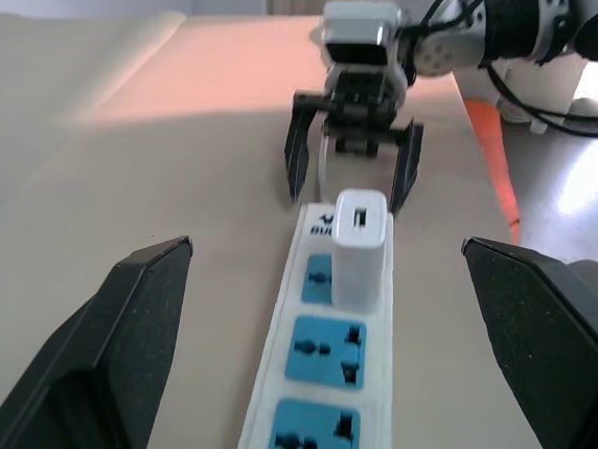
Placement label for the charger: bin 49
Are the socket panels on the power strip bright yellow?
No, they're blue.
What's the range from the camera to the charger at (360, 245)? Give it in cm. Digits only.
17.4
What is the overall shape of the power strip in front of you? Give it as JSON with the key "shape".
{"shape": "long rectangle"}
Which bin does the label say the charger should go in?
The label says the charger should go in bin 49.
Let me check the distance from the spot at (532, 39) to the charger at (360, 245). Give it in cm. Digits only.
25.7
camera to the spot at (324, 315) distance pls
Give it in cm. Digits only.
20.3
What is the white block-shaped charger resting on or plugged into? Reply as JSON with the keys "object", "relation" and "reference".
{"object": "white charger", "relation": "on", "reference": "power strip"}
